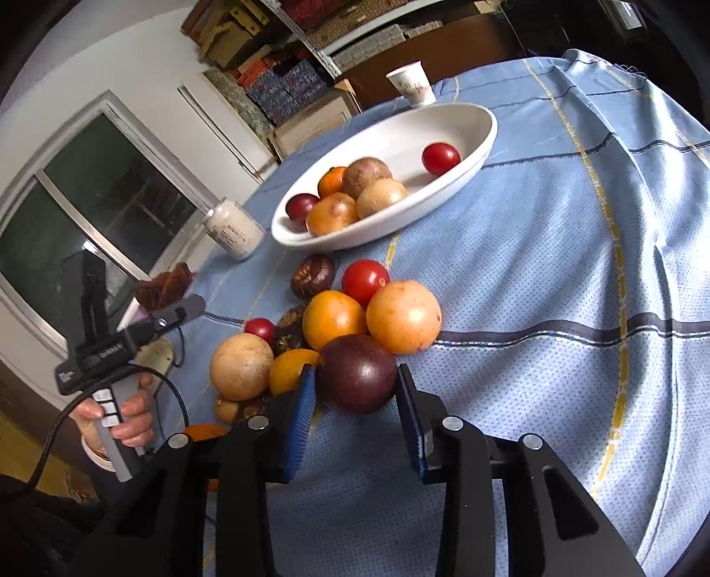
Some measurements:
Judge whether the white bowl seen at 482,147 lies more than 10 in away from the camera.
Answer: no
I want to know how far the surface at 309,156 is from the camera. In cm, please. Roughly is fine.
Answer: about 59 cm
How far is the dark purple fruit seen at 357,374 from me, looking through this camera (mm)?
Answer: about 106 mm
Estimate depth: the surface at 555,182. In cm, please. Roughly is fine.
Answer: about 14 cm
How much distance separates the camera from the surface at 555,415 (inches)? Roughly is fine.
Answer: about 3 in
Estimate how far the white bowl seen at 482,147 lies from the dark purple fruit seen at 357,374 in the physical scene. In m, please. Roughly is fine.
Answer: about 0.17 m
